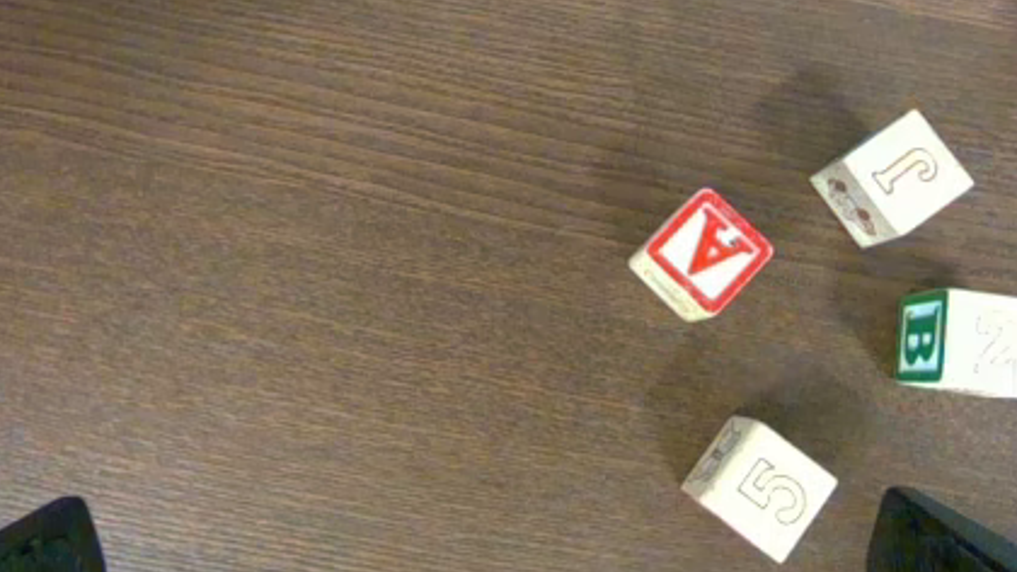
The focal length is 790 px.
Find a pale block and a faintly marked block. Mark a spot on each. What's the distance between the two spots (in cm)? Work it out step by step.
Pale block: pixel (708, 253), depth ≈ 24.3 cm
Faintly marked block: pixel (894, 180), depth ≈ 24.6 cm
Gap in the image plane ≈ 6.4 cm
Depth gap = 24.6 - 24.3 = 0.3 cm
Straight-line distance = √(gap in the image plane² + depth gap²) = √(6.4² + 0.3²) = 6.4 cm
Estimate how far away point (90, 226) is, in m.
0.28
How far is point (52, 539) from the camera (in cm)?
8.4
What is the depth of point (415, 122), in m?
0.28
